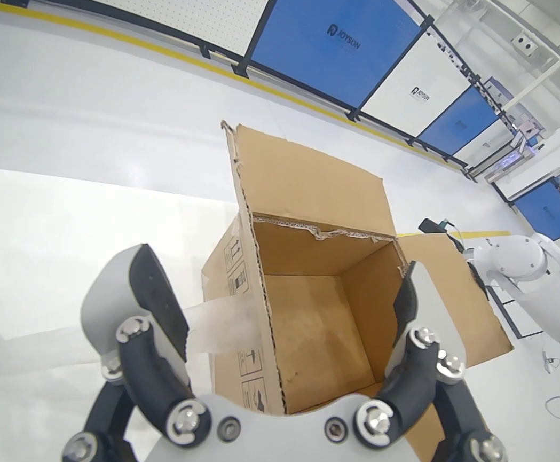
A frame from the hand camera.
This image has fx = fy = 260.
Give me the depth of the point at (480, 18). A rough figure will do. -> 4.8m from the camera.
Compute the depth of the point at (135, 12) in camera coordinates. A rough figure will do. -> Roughly 1.7m.
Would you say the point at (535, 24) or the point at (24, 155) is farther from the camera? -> I'd go with the point at (535, 24).
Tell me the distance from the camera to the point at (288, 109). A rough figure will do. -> Approximately 2.4m.
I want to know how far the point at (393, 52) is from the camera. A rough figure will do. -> 2.6m, roughly.
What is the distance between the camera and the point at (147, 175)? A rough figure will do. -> About 1.2m from the camera.
